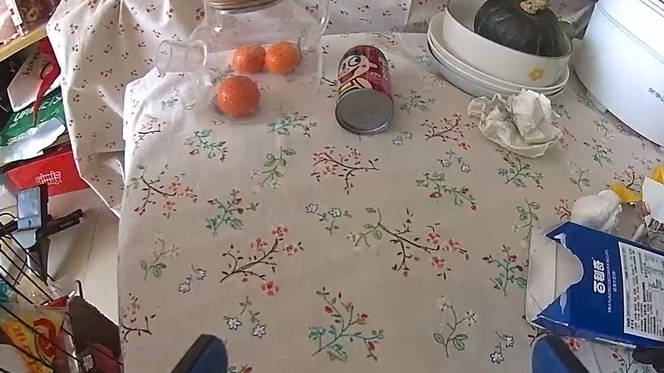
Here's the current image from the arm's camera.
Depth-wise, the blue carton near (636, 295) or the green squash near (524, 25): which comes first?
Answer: blue carton
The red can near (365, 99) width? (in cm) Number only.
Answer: 4.5
